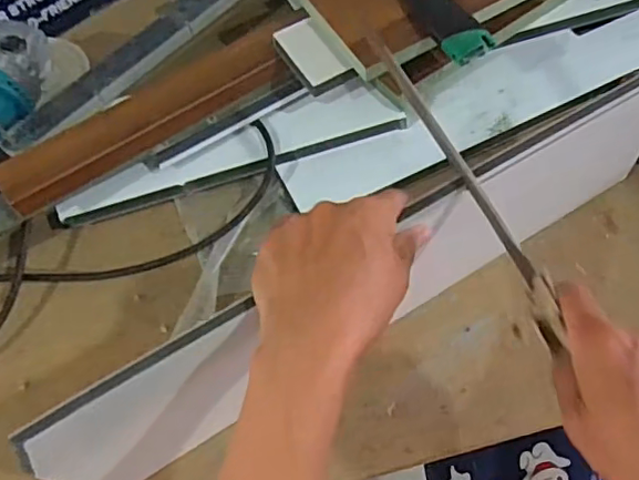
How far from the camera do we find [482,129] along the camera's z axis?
0.57 metres

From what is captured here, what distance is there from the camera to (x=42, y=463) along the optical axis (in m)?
0.36

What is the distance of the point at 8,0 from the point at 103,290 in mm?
308

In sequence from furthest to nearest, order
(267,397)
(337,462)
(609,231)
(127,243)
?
(127,243) > (609,231) > (337,462) > (267,397)

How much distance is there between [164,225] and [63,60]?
0.21 meters

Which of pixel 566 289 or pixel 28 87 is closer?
pixel 566 289

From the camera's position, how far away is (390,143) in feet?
1.84

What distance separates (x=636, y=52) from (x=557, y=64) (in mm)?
75

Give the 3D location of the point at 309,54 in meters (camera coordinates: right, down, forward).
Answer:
(-0.006, -0.157, 0.543)

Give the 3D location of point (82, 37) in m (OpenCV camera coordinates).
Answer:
(-0.248, -0.217, 0.722)

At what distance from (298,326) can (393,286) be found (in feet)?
0.19

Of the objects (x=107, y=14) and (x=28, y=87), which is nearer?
(x=28, y=87)

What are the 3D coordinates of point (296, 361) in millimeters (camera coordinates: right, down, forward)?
(-10, 58, 302)

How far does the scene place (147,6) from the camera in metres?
0.74

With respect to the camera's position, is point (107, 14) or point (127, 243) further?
point (107, 14)

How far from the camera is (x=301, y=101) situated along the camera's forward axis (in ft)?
1.91

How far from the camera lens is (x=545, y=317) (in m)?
0.32

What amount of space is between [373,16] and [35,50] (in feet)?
1.02

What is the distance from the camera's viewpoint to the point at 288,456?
0.29 metres

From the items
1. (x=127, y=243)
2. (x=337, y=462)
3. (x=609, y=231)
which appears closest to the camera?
(x=337, y=462)

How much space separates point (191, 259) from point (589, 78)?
400 millimetres

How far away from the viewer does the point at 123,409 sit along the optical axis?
0.38 m

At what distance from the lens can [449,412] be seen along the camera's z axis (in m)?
0.47
